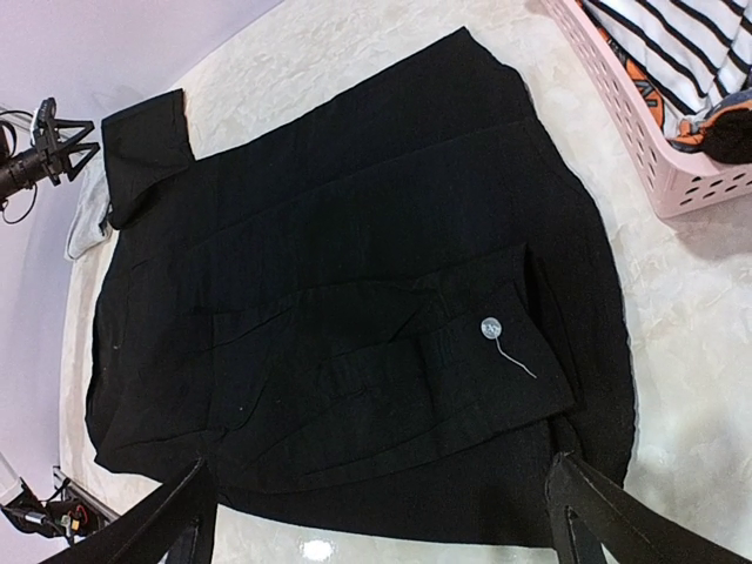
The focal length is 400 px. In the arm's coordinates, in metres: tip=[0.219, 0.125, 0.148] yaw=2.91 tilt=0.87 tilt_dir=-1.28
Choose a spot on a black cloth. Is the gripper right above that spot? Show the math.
Black cloth: at (303, 281)
Going straight down, the gripper lands at: (502, 435)
Offset right in the picture ≈ -0.143 m
Offset up in the picture ≈ 0.111 m
Picture right, in the arm's axes = (cos(yaw), sin(yaw)) = (cos(2.91), sin(2.91)) = (-0.973, 0.230)
Picture up, in the arm's axes = (-sin(yaw), cos(yaw)) = (-0.230, -0.973)
Move = offset right * picture right + offset up * picture up = -0.143 * (-0.973, 0.230) + 0.111 * (-0.230, -0.973) = (0.114, -0.141) m
New position = tip + move = (0.219, 0.125) + (0.114, -0.141) = (0.333, -0.016) m
Length of the move = sqrt(0.114^2 + (-0.141)^2) = 0.181 m
Lined up (within 0.02 m)? 0.181 >= 0.02, so no
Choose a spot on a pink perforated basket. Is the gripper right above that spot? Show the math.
Pink perforated basket: at (683, 182)
Going straight down, the gripper lands at: (502, 435)
Offset right in the picture ≈ 0.109 m
Offset up in the picture ≈ 0.103 m
Picture right, in the arm's axes = (cos(yaw), sin(yaw)) = (cos(2.91), sin(2.91)) = (-0.973, 0.230)
Picture up, in the arm's axes = (-sin(yaw), cos(yaw)) = (-0.230, -0.973)
Move = offset right * picture right + offset up * picture up = 0.109 * (-0.973, 0.230) + 0.103 * (-0.230, -0.973) = (-0.130, -0.075) m
New position = tip + move = (0.219, 0.125) + (-0.130, -0.075) = (0.089, 0.050) m
Length of the move = sqrt((-0.130)^2 + (-0.075)^2) = 0.150 m
Lined up (within 0.02 m)? 0.150 >= 0.02, so no
